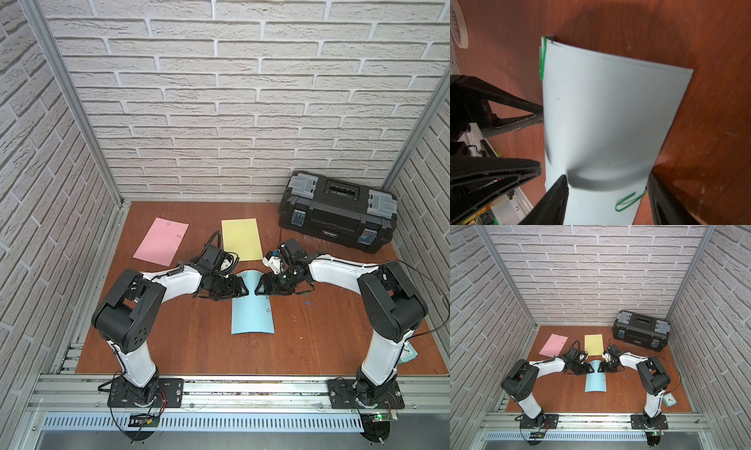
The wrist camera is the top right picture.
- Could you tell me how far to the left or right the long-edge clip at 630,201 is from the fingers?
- 0.017 m right
